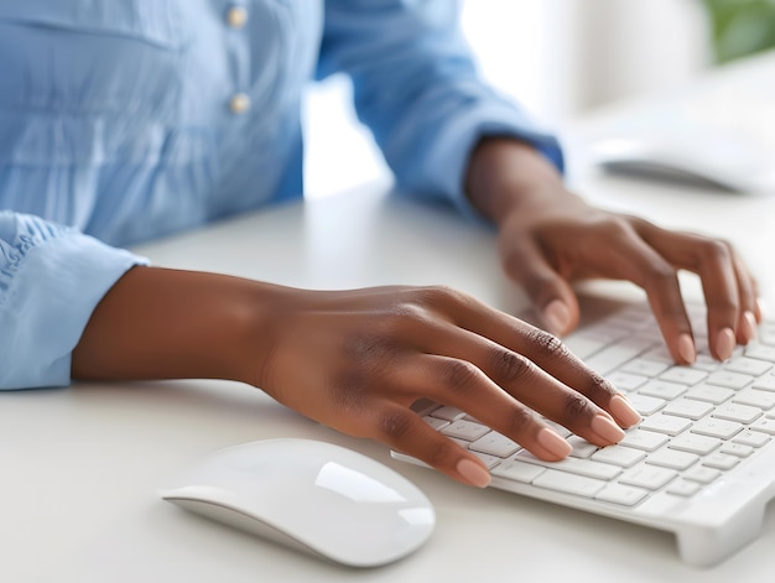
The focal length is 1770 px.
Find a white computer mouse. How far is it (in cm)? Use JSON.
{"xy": [308, 500], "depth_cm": 67.2}
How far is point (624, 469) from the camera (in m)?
0.705
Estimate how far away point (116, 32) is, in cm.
92.5
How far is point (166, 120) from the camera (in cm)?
100.4
